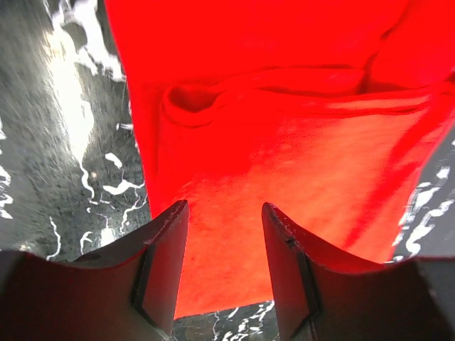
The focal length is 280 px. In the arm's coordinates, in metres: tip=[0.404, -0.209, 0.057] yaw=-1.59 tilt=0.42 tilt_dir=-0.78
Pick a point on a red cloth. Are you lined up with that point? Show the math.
Red cloth: at (253, 113)
Going straight down, the gripper lands at: (215, 188)
Offset right in the image ≈ 0.020 m
Offset up in the image ≈ 0.045 m
Image right, in the arm's axes = (cos(yaw), sin(yaw)) = (cos(-1.59), sin(-1.59)) = (-0.019, -1.000)
Image up, in the arm's axes = (-sin(yaw), cos(yaw)) = (1.000, -0.019)
Move = offset right · image right + offset up · image up = 0.020 · (-0.019, -1.000) + 0.045 · (1.000, -0.019) = (0.045, -0.021) m
Target = tip + move = (0.404, -0.209) + (0.045, -0.021) = (0.449, -0.230) m
Length of the move = √(0.045² + (-0.021)²) = 0.050 m
Lined up (within 0.02 m)? 0.050 ≥ 0.02, so no
